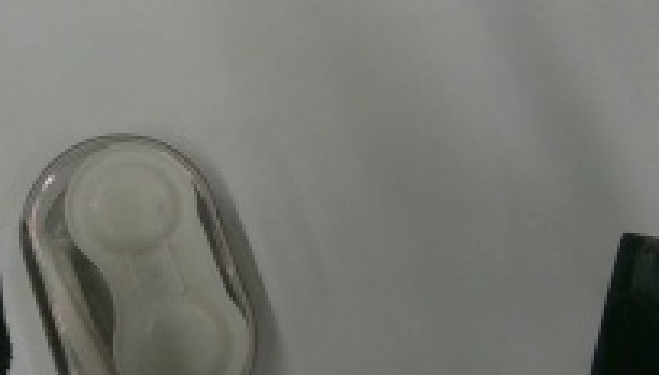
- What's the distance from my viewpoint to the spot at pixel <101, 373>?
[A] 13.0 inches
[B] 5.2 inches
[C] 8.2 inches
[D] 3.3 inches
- [B] 5.2 inches
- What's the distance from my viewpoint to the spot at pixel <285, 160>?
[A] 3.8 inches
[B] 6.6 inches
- [B] 6.6 inches
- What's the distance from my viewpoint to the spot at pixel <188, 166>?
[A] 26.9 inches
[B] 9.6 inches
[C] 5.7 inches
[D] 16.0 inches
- [C] 5.7 inches
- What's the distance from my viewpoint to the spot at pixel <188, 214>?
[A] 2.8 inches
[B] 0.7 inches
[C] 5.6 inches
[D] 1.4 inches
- [C] 5.6 inches
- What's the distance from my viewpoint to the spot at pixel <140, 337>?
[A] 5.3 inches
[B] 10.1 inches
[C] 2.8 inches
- [A] 5.3 inches
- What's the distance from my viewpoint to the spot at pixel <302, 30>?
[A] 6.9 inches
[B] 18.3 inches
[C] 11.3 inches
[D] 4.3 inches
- [A] 6.9 inches
